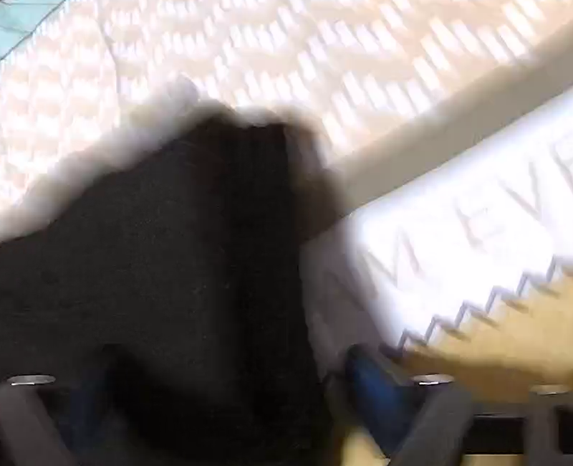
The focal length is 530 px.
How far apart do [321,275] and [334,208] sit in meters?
0.025

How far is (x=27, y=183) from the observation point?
326mm

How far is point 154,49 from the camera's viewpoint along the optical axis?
0.288 m

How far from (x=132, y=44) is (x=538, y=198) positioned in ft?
0.815

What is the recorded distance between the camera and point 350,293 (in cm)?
17.6

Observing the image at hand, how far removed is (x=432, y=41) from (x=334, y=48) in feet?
0.144

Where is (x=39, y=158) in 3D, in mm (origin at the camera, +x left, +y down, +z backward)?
(162, -49, -325)

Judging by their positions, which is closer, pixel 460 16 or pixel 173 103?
pixel 460 16

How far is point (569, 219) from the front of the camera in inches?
5.72

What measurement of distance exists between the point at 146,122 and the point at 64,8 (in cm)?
17.6

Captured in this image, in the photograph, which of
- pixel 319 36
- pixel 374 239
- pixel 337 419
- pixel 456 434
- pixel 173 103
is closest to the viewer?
pixel 456 434

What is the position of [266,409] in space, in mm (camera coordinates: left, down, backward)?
(5, 46, -134)

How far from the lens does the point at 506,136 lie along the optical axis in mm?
164

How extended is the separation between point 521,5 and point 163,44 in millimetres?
192

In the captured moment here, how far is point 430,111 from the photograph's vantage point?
0.600ft

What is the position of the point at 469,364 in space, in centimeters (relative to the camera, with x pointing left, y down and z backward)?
(-5.4, 3.8, -14.8)

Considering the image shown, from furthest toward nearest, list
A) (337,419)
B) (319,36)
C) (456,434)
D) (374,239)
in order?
(319,36), (374,239), (337,419), (456,434)

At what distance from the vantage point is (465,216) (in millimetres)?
164

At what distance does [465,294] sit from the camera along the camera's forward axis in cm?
15.6

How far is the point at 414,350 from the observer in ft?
0.520

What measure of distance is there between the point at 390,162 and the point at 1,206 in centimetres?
27.8

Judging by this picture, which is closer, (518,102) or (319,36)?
(518,102)

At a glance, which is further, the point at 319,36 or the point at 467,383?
the point at 319,36
